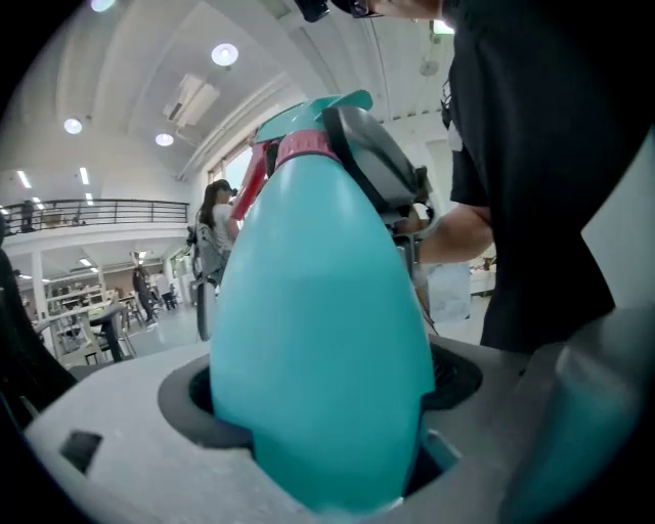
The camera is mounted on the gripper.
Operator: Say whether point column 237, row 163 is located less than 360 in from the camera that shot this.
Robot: Yes.
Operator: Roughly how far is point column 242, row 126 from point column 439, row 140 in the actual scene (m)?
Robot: About 4.622 m apart.
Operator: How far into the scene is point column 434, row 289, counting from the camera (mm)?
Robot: Roughly 1662 mm.
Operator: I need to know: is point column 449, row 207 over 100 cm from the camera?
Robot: Yes.
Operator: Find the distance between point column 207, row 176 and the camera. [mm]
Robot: The camera is 4123 mm from point column 207, row 176.
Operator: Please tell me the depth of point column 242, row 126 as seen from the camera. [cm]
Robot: Around 305.2 cm.
